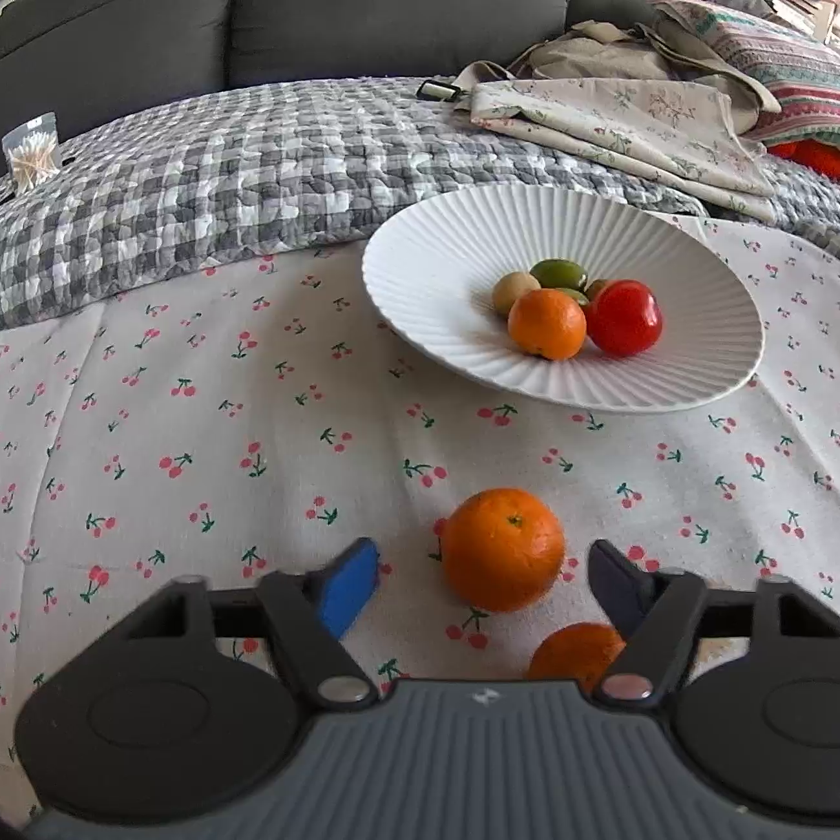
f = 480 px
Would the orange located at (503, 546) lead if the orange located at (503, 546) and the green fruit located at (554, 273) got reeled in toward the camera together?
Yes
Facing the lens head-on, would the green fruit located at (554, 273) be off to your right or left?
Left
